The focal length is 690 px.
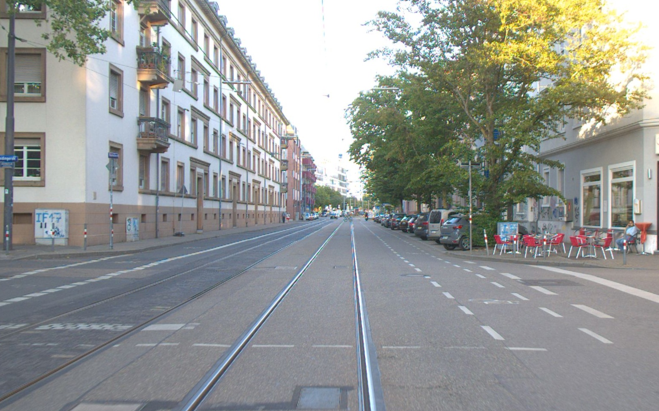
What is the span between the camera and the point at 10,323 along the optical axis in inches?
390

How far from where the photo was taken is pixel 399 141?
1720 inches

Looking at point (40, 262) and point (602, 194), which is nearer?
point (40, 262)

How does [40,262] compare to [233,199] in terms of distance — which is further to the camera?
[233,199]

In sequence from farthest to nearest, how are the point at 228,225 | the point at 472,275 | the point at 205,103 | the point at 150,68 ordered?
the point at 228,225
the point at 205,103
the point at 150,68
the point at 472,275

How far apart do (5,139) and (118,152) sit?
202 inches

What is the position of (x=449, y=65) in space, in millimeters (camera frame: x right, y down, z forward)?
(4962, -5532, 28383)

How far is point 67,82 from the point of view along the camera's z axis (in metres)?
27.9

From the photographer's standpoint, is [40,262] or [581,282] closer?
[581,282]

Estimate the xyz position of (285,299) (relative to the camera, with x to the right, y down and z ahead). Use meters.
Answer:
(-0.77, 1.59, 12.37)

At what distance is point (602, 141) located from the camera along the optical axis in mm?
28943

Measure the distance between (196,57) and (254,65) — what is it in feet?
91.7

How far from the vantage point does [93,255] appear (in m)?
25.1

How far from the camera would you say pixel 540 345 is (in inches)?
316

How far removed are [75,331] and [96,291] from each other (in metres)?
5.16

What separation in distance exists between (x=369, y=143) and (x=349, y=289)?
152 feet

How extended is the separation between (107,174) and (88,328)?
21818mm

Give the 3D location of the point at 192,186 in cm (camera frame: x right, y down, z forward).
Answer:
(-913, -120, 4675)

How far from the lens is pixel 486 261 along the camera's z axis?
22.3m

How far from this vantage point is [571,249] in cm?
2654

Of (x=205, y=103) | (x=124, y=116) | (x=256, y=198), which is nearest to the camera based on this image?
(x=124, y=116)

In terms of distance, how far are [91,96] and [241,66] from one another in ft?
127

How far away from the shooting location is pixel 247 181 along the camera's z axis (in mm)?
70174
